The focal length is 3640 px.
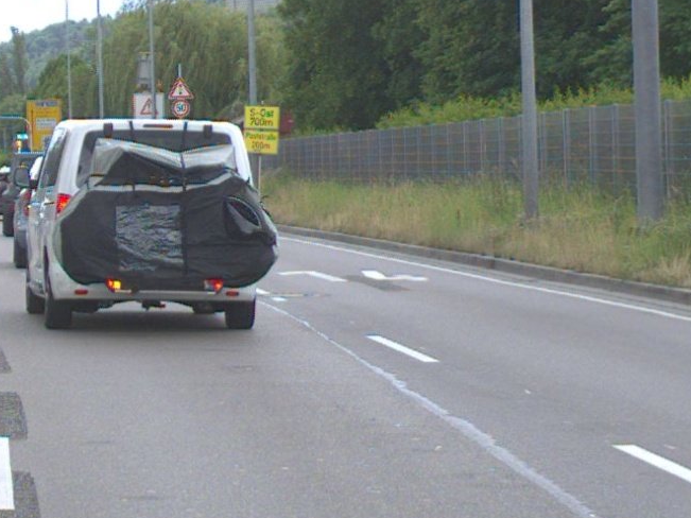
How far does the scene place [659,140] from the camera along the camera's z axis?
182 ft

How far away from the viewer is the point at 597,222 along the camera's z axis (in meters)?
50.8

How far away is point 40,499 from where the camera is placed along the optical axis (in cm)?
1605

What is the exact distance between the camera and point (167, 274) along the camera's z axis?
29753mm

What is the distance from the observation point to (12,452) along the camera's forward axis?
18.7 metres
